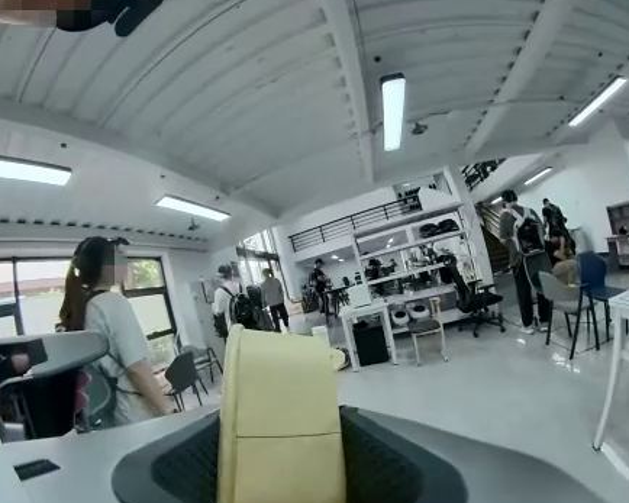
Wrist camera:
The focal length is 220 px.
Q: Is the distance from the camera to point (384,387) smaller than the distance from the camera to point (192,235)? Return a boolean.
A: True
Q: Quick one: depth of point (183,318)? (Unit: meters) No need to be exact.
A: 3.4 m.
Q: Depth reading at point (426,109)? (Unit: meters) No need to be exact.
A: 2.4 m.
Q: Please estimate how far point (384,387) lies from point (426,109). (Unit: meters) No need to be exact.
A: 3.2 m.
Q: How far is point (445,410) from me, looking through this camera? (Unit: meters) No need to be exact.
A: 1.2 m.
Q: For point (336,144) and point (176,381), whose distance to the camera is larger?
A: Point (336,144).
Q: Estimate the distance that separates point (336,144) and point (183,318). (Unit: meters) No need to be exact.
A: 3.8 m.
